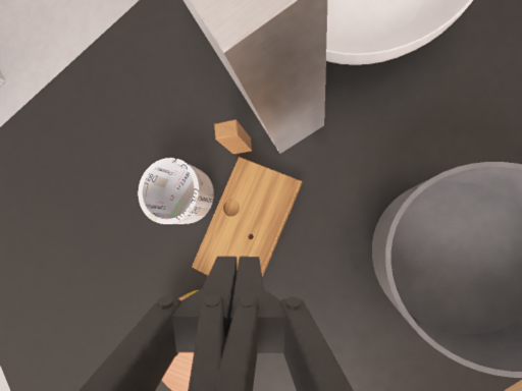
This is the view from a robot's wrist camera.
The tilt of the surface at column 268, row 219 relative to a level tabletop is 0°.
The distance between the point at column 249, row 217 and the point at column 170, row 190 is 9 cm.
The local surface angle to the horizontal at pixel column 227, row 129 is 1°.
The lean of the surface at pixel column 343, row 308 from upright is 90°.
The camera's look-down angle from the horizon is 76°.
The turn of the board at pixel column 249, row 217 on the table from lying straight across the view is 66°.
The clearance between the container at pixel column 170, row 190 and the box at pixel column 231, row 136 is 3 cm.
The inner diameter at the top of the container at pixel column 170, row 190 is 5 cm.
